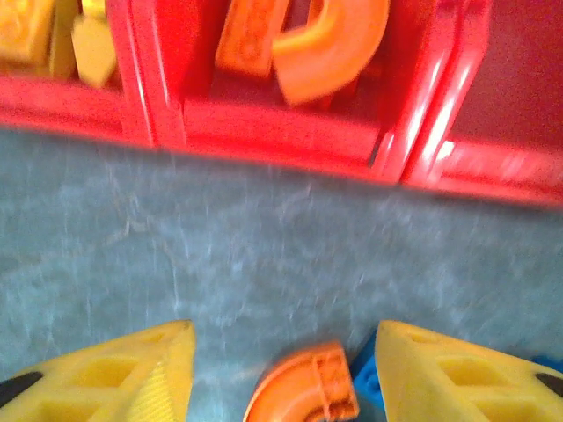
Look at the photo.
How far apart sideways are the gripper tips and the loose orange arch near (303, 387), and in what direction? Round it. Don't use digits.
right by one centimetre
In the robot's wrist image, does the tool tip move up or down to aim at the loose orange arch near (303, 387)?
down
How far should I advance the hand so its fingertips are level with the loose orange arch near (303, 387)? Round it. Don't use digits.
five centimetres
